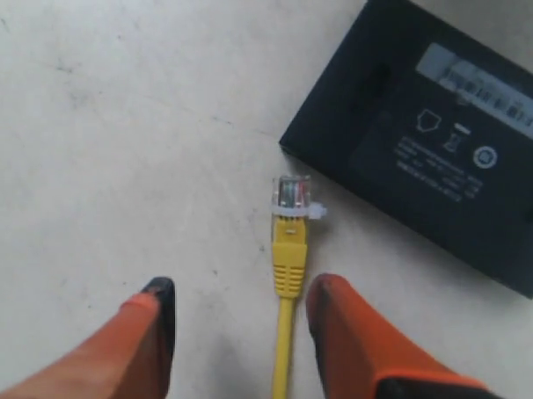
Query: What left-right and up-down translation of the end effector aligns it with the black network box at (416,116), leaving depth alone?
Result: I'd say 0.046 meters to the right and 0.050 meters up.
Query: What forward distance along the gripper's pointing direction separates the fingertips from the black network box?
Result: Estimated 0.017 meters.
